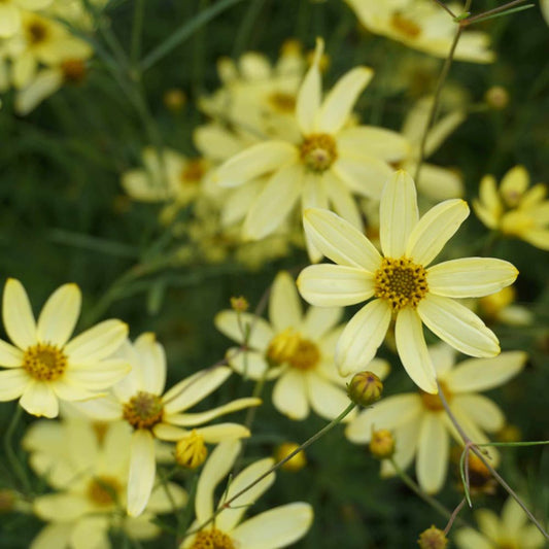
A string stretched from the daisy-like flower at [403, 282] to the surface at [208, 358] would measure 4.2 inches.
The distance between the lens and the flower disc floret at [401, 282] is 8.2 inches.
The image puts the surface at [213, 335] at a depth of 12.3 inches.
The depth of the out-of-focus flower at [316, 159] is 9.6 inches.
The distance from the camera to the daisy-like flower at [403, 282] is 8.2 inches.
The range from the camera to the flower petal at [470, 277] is 8.1 inches.
